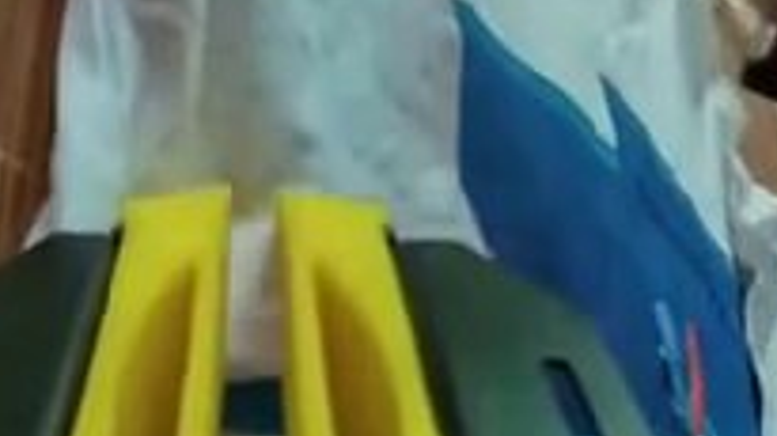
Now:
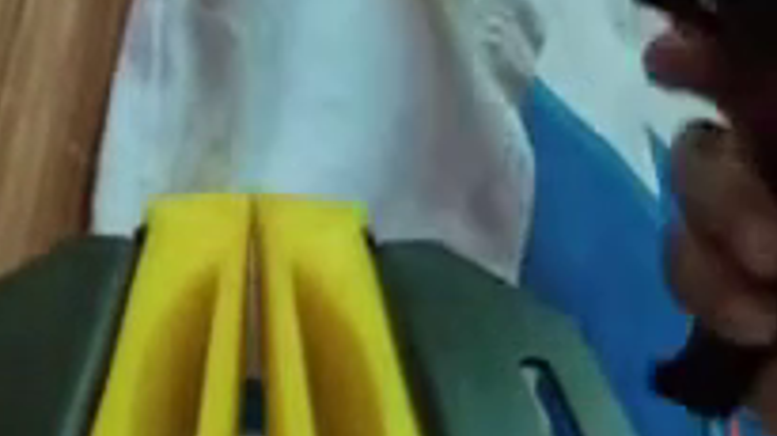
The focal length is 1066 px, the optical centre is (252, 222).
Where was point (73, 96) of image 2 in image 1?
out of view
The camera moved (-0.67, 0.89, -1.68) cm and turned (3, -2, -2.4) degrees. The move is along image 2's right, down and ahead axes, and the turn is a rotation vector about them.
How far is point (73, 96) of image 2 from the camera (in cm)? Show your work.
Same point in image 1: out of view, so can't triangulate
Depth by eye ≈ 20.4 cm
